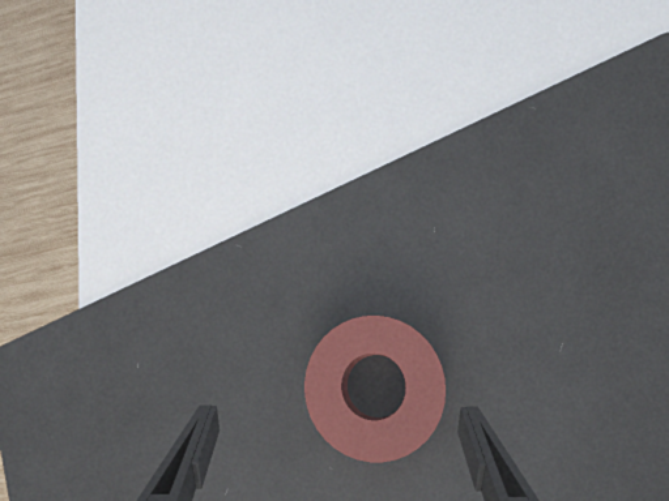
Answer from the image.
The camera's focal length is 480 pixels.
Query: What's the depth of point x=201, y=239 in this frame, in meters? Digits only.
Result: 0.299
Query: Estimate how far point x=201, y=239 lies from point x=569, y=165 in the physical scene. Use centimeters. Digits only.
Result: 21.7
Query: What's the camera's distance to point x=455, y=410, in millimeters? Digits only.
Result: 246
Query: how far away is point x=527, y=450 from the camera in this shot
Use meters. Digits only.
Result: 0.235
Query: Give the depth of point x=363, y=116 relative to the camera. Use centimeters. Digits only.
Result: 29.9
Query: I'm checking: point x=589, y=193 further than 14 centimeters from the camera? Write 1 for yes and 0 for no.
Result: 1
